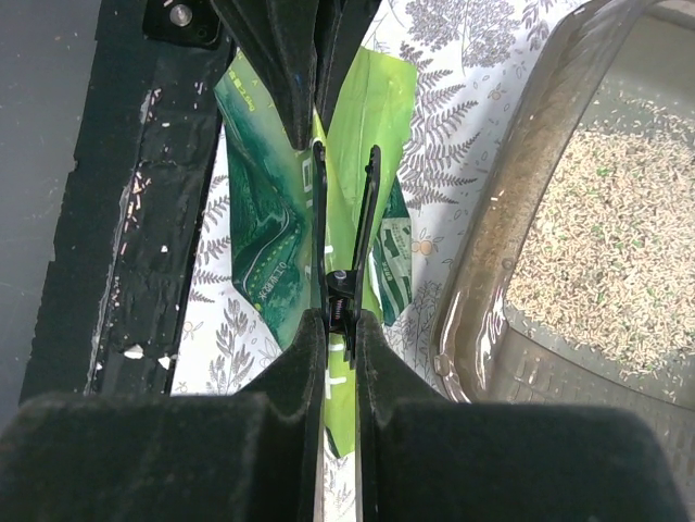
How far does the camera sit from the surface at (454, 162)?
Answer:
Looks like 38.3 cm.
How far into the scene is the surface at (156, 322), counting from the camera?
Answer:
It's about 36.6 cm away.
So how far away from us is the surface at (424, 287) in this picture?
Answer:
The camera is 37.2 cm from the surface at (424, 287).
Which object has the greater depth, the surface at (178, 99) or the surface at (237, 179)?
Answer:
The farther one is the surface at (178, 99).
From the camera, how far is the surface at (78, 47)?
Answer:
The depth is 38.6 cm.
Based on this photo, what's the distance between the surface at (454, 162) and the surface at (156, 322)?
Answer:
Straight line: 29.7 cm.
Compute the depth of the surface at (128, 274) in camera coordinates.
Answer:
Maybe 36.9 cm.
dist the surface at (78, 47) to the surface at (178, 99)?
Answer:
About 10.5 cm apart.
